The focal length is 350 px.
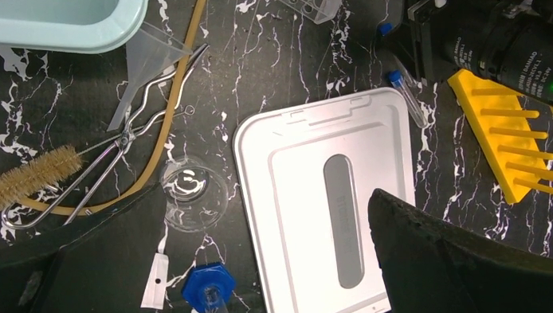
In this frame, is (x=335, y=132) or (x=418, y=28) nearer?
(x=418, y=28)

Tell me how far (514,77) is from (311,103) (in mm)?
182

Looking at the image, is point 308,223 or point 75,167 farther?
point 308,223

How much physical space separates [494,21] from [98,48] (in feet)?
0.892

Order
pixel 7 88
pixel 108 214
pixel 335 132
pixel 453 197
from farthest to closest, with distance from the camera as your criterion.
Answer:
pixel 453 197
pixel 335 132
pixel 7 88
pixel 108 214

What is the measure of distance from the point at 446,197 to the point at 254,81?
31.5 cm

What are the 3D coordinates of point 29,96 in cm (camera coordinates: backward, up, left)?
(-28.8, 5.1, 21.2)

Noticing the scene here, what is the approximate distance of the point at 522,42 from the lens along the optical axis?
24.0cm

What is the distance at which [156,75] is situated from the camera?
11.61 inches

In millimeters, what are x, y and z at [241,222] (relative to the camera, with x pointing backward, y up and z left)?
(-377, -72, 38)

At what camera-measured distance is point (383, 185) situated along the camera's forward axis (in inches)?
16.47

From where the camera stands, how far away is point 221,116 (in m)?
0.349

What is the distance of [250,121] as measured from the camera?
1.154 ft

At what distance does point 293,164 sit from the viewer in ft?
1.216

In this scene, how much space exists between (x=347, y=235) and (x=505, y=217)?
11.48 inches

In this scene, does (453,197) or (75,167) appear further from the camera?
(453,197)

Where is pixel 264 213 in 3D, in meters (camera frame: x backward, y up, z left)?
(-0.369, -0.060, 0.013)

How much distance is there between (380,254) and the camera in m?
0.134

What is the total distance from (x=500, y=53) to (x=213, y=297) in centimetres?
34.0

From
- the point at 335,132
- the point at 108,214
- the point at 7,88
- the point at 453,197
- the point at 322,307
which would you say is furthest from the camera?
the point at 453,197

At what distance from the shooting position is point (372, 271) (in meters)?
0.434

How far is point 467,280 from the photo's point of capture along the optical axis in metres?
0.076

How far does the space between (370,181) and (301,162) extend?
9.5 cm
